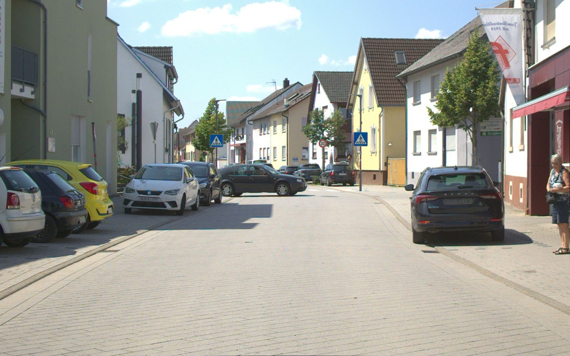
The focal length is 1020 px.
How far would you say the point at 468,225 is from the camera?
18.7 metres

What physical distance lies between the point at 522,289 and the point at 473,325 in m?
3.30

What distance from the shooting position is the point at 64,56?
31.0m

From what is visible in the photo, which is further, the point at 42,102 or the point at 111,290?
the point at 42,102

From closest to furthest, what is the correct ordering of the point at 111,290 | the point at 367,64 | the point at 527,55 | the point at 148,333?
the point at 148,333
the point at 111,290
the point at 527,55
the point at 367,64

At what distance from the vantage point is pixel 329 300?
1097 cm

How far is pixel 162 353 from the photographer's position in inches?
313

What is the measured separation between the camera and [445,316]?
9.84 meters

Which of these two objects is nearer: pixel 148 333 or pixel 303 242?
pixel 148 333

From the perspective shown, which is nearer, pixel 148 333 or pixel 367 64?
pixel 148 333

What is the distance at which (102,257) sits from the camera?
16.4 meters

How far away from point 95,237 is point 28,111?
10748 millimetres

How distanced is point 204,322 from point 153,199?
1930cm

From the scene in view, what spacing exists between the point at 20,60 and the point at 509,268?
16573 millimetres

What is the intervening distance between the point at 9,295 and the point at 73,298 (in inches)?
32.0

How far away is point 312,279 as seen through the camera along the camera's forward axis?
1293 cm

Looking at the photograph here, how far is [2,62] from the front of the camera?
84.6ft

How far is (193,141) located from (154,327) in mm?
49294

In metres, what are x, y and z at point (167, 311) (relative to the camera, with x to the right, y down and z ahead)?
(-1.14, 1.35, 10.04)

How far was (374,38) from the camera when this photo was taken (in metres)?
69.5

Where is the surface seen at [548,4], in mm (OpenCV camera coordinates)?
(7167, -4558, 27428)

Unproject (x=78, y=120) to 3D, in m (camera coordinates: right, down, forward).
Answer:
(-6.58, -1.72, 32.62)

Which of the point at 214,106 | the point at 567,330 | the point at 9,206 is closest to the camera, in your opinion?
the point at 567,330
